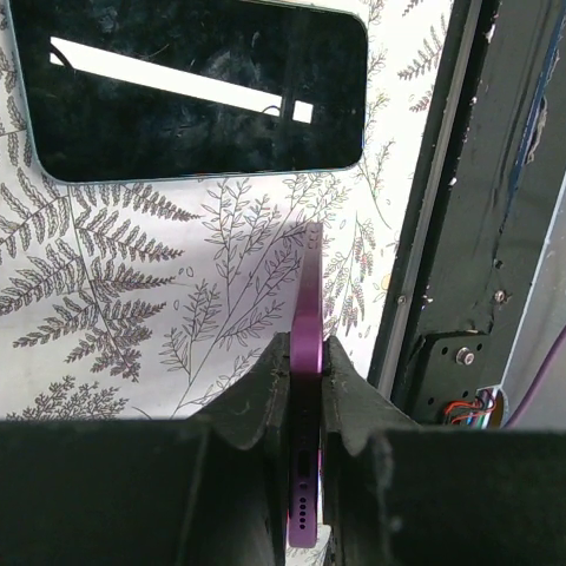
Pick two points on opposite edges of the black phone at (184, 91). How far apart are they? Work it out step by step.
Real span: about 14.4 cm
Edges: (24, 91), (364, 91)
Span in pixels = 364 - 24 = 340 px
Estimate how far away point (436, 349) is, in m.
0.329
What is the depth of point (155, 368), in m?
0.221
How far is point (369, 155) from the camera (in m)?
0.251
